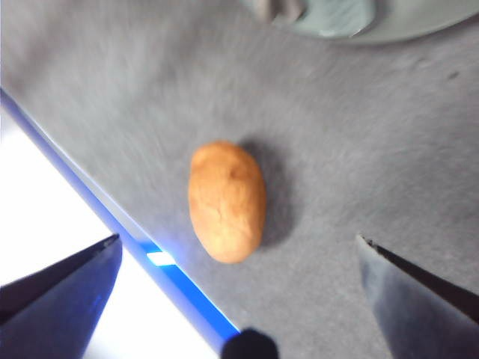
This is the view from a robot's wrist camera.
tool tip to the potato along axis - 10.6 cm
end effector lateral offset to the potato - 1.3 cm left
